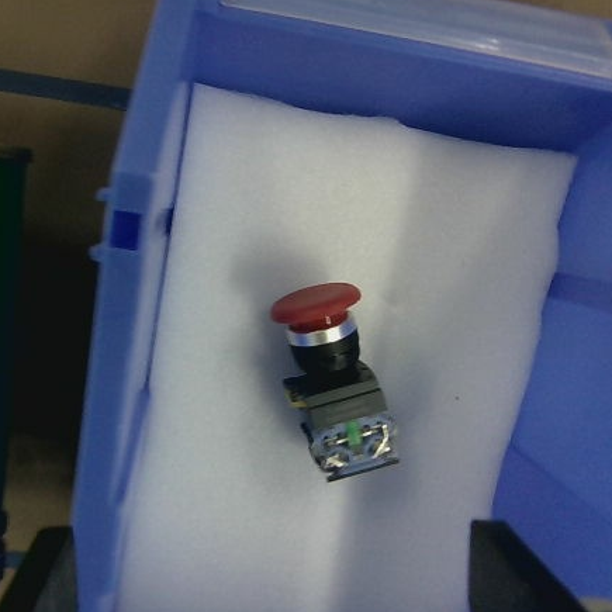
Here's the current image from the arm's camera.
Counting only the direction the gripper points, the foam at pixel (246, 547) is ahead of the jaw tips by 14 cm.
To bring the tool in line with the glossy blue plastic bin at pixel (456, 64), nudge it right.
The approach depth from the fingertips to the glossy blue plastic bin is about 10 cm.
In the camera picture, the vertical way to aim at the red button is up.
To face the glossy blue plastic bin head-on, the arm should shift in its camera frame up.
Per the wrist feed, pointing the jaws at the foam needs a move down.
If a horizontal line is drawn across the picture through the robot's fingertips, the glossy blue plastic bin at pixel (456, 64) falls above it.
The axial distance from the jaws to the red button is 11 cm.
